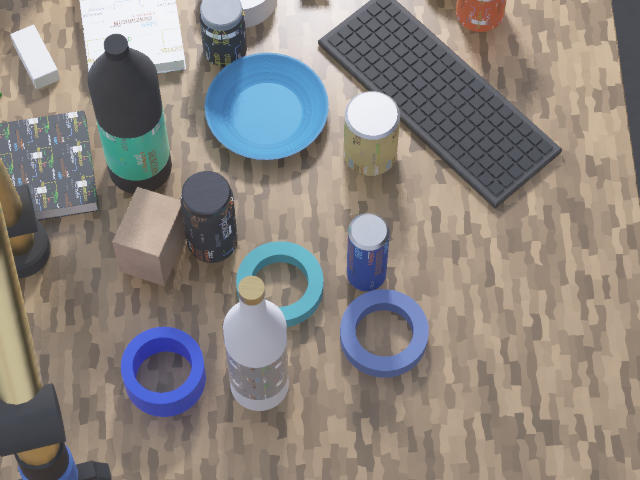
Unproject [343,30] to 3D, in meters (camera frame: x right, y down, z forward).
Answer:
(0.034, -0.299, 2.410)

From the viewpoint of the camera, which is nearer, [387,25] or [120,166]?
[120,166]

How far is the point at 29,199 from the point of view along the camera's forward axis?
2.151 meters

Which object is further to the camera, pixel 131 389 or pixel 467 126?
pixel 467 126

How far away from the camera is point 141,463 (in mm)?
2146

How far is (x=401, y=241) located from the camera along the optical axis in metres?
2.283

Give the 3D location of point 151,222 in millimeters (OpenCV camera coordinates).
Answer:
(-219, -23, 2193)

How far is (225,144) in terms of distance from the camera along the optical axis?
2321mm

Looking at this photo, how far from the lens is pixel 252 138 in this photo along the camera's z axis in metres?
2.348

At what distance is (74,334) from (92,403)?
0.331ft

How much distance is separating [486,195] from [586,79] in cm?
24.5

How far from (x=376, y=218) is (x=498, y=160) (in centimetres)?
25.9

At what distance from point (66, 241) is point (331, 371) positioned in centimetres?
40.4

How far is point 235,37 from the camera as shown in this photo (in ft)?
7.673

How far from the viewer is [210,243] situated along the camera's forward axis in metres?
2.209

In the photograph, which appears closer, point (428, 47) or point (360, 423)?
point (360, 423)

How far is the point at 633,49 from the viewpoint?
341.3 cm
